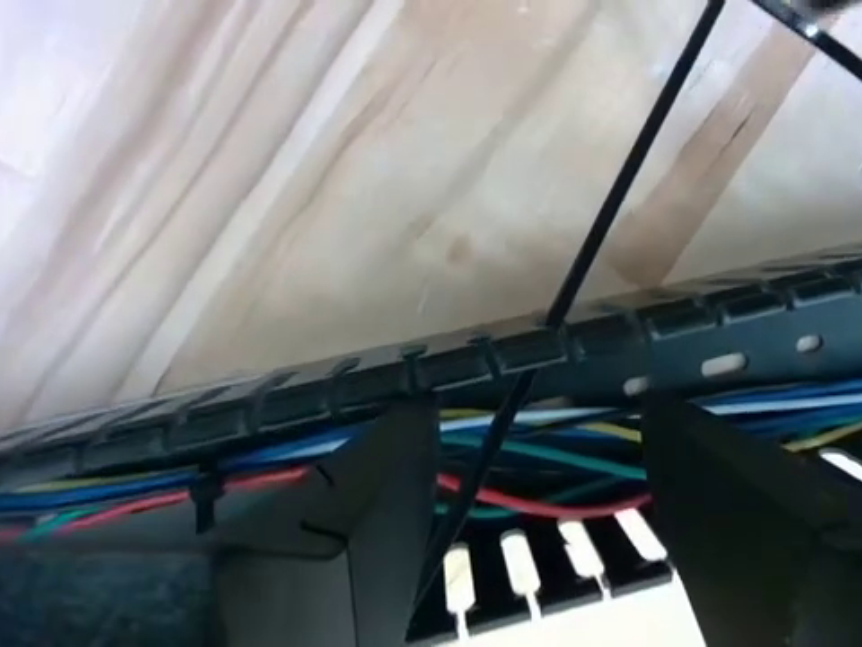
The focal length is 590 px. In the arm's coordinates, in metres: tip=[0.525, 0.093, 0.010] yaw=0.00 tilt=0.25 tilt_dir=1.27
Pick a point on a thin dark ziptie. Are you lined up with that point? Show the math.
Thin dark ziptie: pixel (627, 171)
Where the gripper would land: (545, 397)
Offset right in the image: about 0.024 m
Offset up in the image: about 0.052 m
Image right, in the arm's axes = (cos(yaw), sin(yaw)) = (cos(0.00), sin(0.00)) = (1.000, 0.000)
Image up, in the arm's axes = (-sin(yaw), cos(yaw)) = (0.000, 1.000)
Move = offset right * image right + offset up * image up = 0.024 * (1.000, 0.000) + 0.052 * (0.000, 1.000) = (0.024, 0.052) m
New position = tip + move = (0.525, 0.093) + (0.024, 0.052) = (0.549, 0.145) m
Length of the move = sqrt(0.024^2 + 0.052^2) = 0.057 m
Lined up (within 0.02 m)? 0.057 >= 0.02, so no
